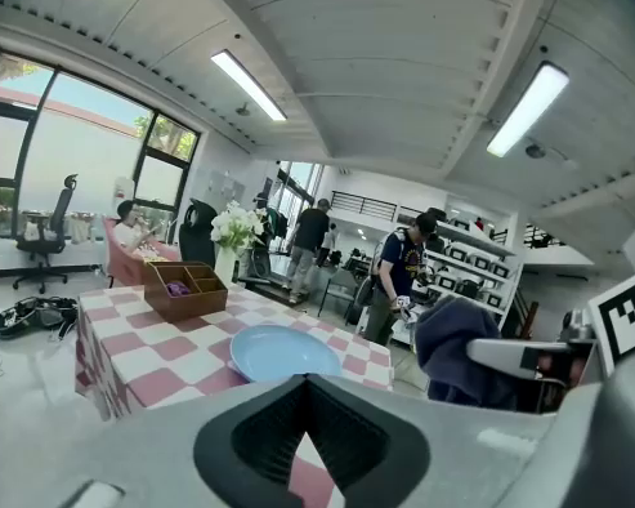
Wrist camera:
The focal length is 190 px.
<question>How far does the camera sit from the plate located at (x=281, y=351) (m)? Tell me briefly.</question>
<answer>The camera is 0.42 metres from the plate located at (x=281, y=351).</answer>
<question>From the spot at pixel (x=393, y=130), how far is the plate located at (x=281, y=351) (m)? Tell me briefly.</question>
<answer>Roughly 3.05 metres.</answer>
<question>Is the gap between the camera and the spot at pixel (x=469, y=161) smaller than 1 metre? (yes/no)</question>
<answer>no</answer>
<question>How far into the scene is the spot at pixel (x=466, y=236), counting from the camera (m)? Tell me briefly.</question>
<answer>2.45 metres from the camera.</answer>
